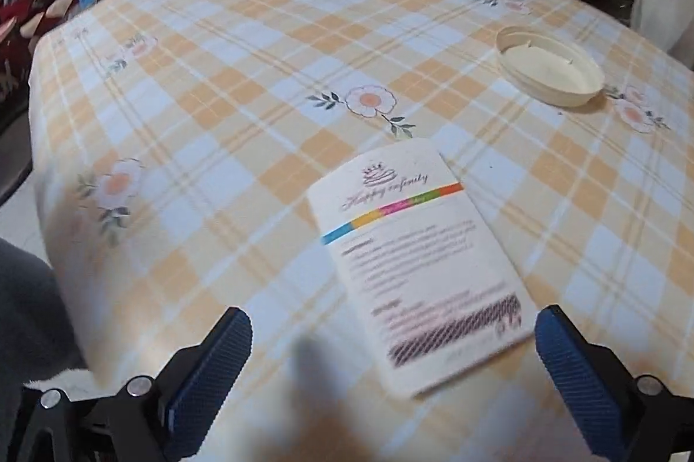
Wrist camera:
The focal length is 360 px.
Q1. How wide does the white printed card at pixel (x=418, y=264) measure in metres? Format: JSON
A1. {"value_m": 0.068}

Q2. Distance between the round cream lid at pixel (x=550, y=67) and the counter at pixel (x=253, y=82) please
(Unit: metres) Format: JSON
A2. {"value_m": 0.224}

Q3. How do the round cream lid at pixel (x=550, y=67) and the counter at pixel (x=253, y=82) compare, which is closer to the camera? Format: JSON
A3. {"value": "counter"}

